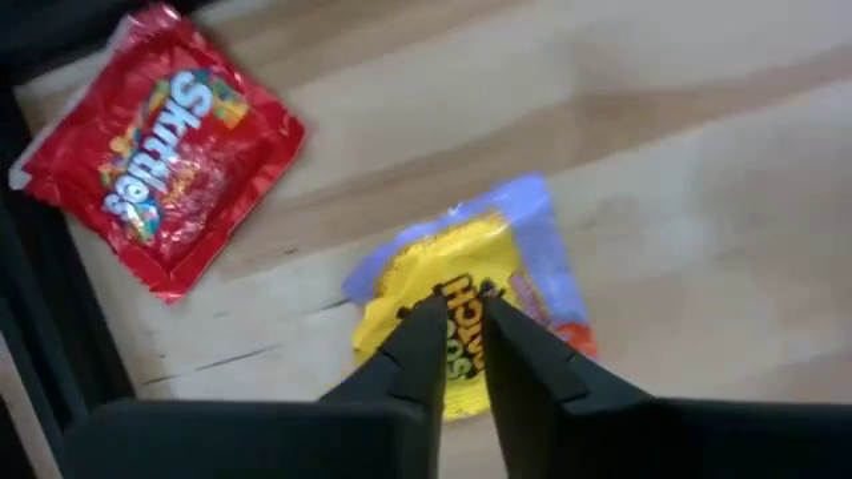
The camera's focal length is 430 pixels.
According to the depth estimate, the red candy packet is 15 centimetres from the camera.
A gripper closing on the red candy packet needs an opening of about 7 centimetres.
